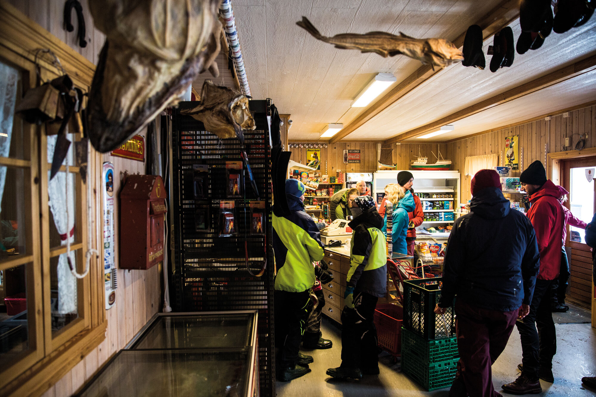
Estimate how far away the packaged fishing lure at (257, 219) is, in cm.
227.9
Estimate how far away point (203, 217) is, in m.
2.207
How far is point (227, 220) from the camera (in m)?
2.184
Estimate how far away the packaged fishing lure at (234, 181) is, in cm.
220.5
